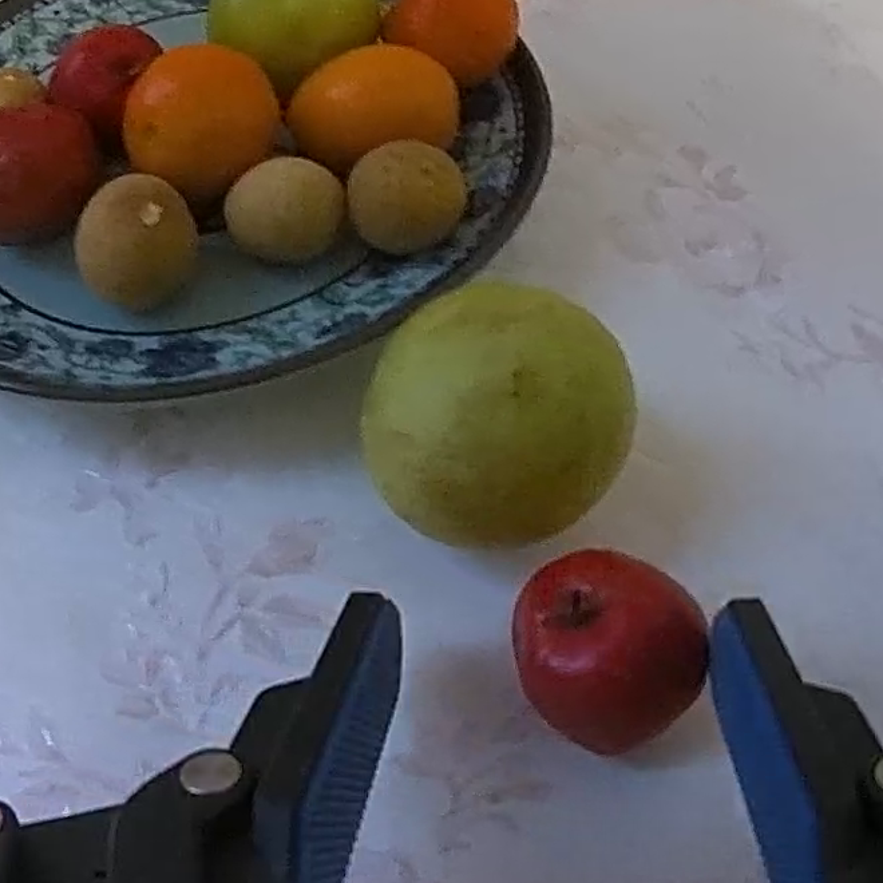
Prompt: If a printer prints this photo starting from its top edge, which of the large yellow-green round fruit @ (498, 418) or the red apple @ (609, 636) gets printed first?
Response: The large yellow-green round fruit.

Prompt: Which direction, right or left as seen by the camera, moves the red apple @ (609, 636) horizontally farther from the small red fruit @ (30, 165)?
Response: Right.

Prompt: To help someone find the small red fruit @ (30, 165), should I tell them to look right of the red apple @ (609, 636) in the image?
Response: No.

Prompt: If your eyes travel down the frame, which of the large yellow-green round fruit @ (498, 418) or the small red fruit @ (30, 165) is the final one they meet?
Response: The large yellow-green round fruit.

